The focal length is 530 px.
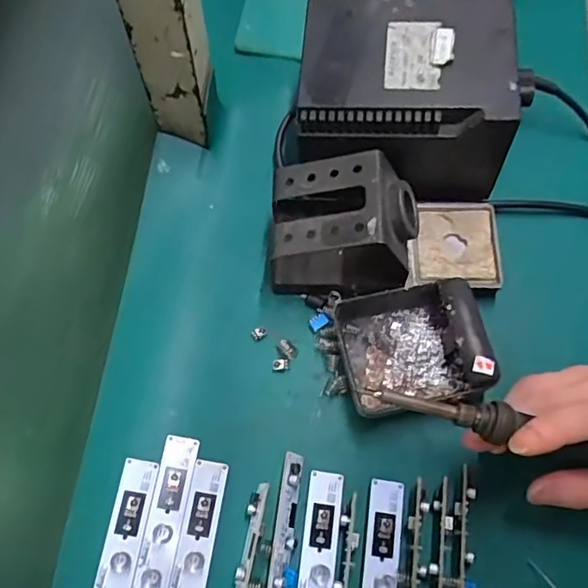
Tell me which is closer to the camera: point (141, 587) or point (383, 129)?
point (141, 587)

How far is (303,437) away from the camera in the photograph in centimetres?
34.6

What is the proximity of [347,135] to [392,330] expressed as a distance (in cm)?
13.3

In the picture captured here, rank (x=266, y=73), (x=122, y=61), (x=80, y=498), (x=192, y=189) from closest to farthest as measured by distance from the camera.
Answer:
(x=80, y=498) → (x=122, y=61) → (x=192, y=189) → (x=266, y=73)

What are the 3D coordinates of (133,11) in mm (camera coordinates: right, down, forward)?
(-96, -166, 337)

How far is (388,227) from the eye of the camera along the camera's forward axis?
1.098ft

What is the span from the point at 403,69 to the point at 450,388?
209 millimetres

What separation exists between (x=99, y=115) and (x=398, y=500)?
345 millimetres

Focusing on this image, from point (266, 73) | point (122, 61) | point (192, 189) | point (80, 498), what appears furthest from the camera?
point (266, 73)

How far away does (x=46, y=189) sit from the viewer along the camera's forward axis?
439 millimetres

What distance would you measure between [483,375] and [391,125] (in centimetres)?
16.8

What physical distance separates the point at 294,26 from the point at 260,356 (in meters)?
0.271

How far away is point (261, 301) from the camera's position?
1.286 ft

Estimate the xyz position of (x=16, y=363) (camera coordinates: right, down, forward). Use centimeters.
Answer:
(-24.7, 6.2, 46.6)

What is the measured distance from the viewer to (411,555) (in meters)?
0.305

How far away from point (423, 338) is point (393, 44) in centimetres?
19.5

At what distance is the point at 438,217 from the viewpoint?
40.0cm

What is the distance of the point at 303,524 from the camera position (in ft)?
1.034

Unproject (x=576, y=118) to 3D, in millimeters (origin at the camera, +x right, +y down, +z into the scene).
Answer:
(220, -135, 436)

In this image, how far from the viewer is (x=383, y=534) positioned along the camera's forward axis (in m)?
0.312

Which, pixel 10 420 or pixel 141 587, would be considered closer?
pixel 141 587

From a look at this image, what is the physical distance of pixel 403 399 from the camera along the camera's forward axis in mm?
287

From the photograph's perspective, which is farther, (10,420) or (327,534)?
(10,420)
